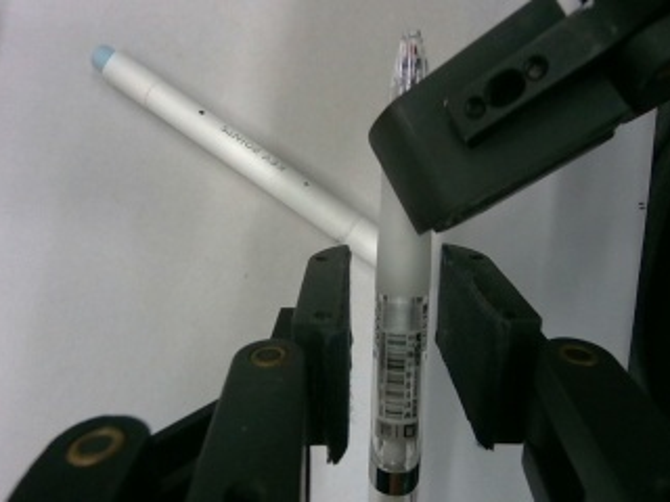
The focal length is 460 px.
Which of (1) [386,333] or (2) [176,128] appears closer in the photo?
(1) [386,333]

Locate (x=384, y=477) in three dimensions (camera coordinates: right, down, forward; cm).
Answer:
(0.9, 4.2, 8.4)

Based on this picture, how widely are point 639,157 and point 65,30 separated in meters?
0.231

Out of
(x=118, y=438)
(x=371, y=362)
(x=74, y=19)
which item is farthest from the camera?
(x=74, y=19)

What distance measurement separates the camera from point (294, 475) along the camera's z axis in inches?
1.97

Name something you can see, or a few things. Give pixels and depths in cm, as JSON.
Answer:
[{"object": "frosted pen", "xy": [396, 377], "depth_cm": 7.9}]

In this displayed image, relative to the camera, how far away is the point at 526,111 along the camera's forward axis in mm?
71

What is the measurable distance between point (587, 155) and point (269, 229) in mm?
123

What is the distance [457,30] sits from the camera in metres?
0.174

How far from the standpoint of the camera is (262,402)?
0.203 ft

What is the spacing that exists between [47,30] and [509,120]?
0.650 feet

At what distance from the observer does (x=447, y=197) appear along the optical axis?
0.078 metres

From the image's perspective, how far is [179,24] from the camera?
0.604 feet

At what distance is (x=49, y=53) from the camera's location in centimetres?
18.8

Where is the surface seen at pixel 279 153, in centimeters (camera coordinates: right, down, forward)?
(-2.1, -3.7, 17.6)

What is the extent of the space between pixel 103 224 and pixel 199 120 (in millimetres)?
56

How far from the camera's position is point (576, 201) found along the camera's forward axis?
165 mm

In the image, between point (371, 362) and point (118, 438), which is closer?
point (118, 438)
